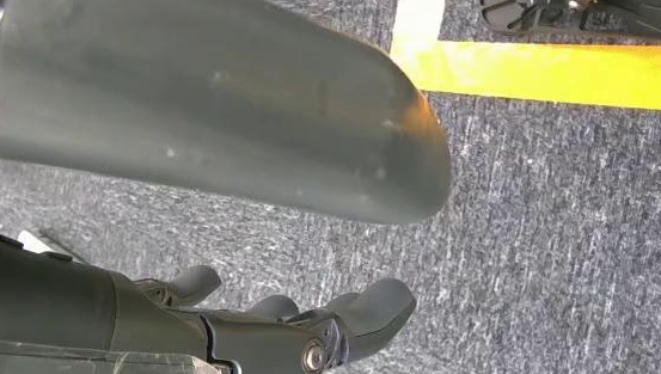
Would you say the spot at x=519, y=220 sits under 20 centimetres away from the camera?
No.

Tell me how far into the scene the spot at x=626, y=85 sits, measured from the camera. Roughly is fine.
48 centimetres.

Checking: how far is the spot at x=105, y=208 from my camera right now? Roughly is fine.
88 centimetres.

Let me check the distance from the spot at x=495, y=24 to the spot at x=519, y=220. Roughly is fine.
20 centimetres.

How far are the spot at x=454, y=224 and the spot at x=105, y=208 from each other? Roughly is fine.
62 centimetres.

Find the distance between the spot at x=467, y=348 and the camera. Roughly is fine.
55 centimetres.

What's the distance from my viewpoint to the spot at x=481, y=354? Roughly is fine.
55 centimetres.

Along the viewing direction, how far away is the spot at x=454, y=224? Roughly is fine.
56 centimetres.

